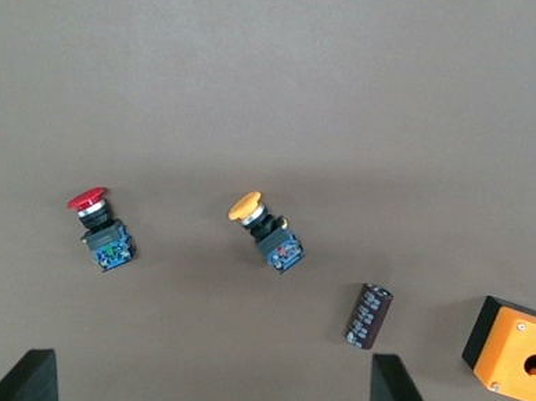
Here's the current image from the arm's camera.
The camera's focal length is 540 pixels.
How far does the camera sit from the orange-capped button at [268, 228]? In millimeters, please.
I'd estimate 527 mm.
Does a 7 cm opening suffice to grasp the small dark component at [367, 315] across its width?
yes
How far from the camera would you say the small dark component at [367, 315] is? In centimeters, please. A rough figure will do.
Its depth is about 54 cm.
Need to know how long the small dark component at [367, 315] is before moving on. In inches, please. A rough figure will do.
Approximately 3 in.
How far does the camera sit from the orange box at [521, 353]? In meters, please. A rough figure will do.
Close to 0.51 m.
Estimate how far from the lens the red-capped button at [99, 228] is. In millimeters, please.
Close to 527 mm.
